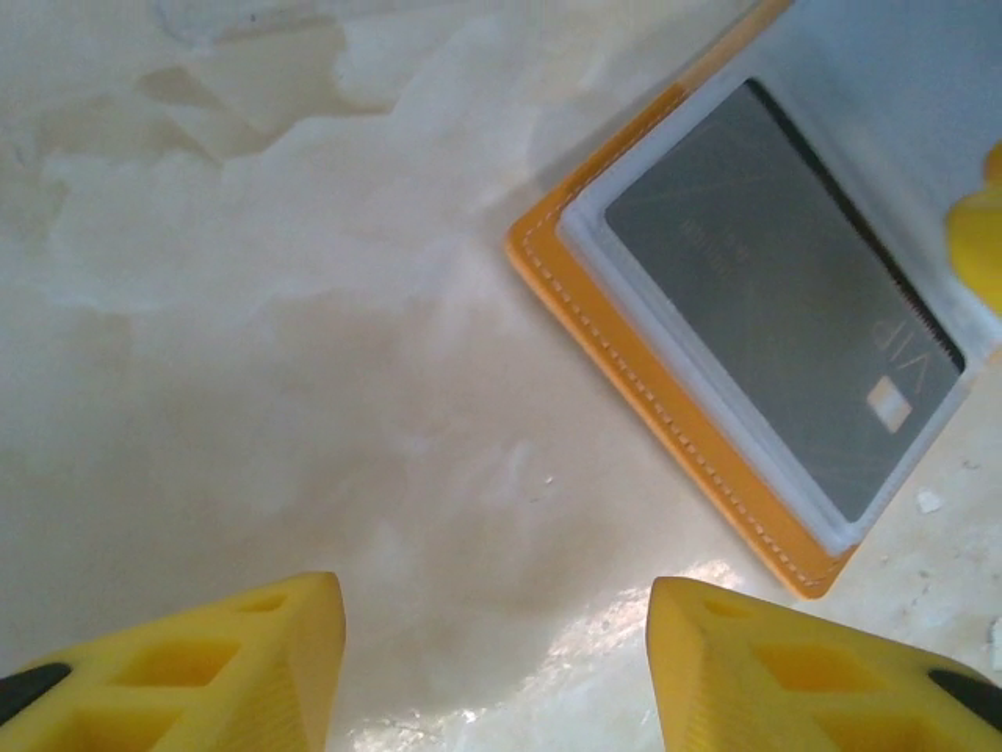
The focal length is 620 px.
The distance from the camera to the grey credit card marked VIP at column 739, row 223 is 5.1 inches.
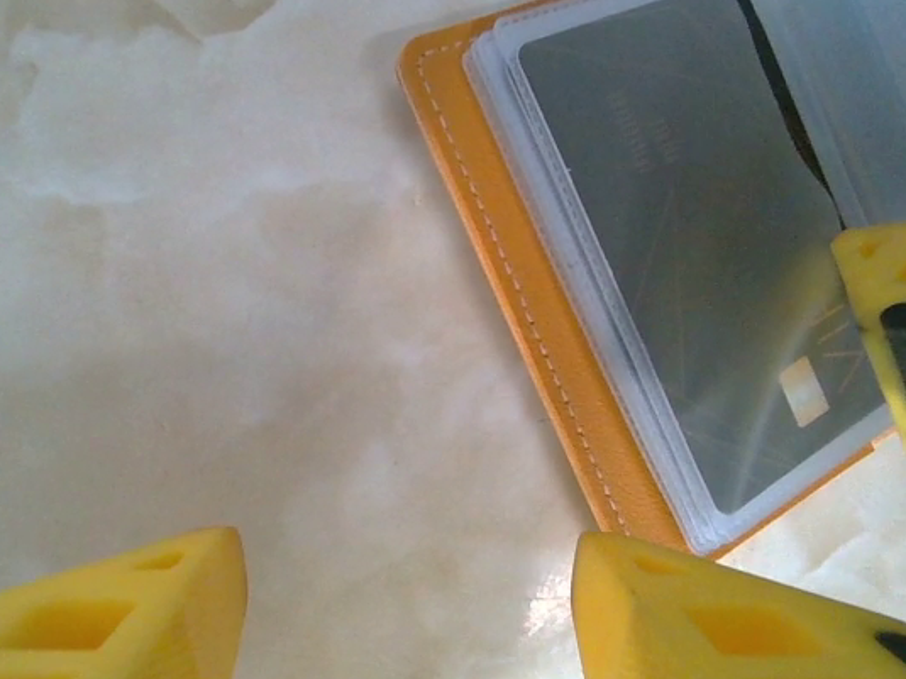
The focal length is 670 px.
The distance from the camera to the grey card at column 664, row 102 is 4.6 inches.
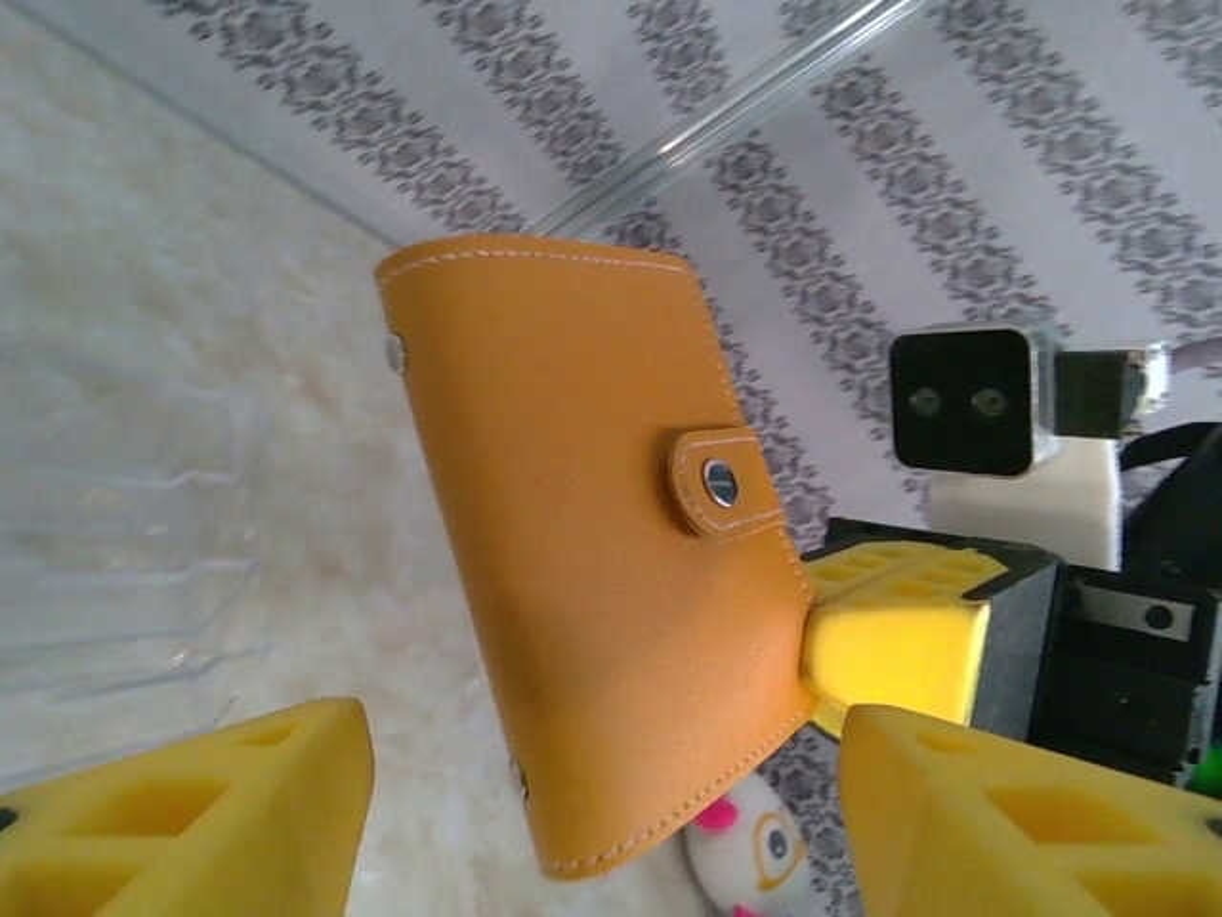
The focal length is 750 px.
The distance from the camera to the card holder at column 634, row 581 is 5.2 inches.
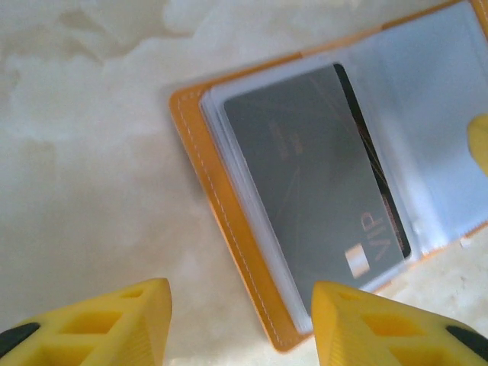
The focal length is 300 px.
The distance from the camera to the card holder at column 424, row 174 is 5.0 inches.
